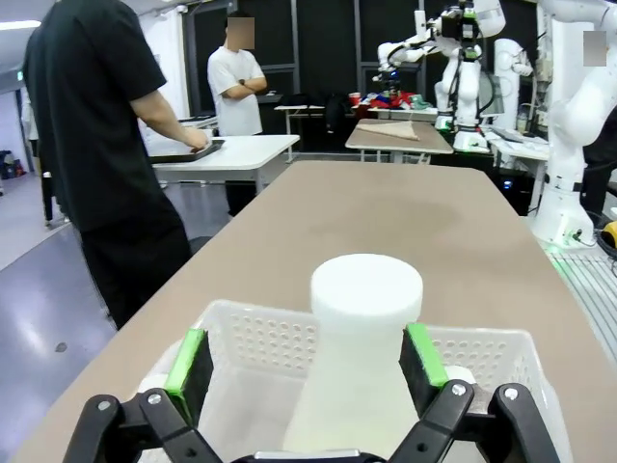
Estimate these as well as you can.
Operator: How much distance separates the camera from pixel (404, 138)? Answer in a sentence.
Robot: I'd estimate 1.985 m.
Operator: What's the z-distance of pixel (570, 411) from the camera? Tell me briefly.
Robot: 0.236 m.
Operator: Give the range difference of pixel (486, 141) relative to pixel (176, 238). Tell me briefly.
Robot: About 0.823 m further away.
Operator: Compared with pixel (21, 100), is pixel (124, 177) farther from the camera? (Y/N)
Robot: N.
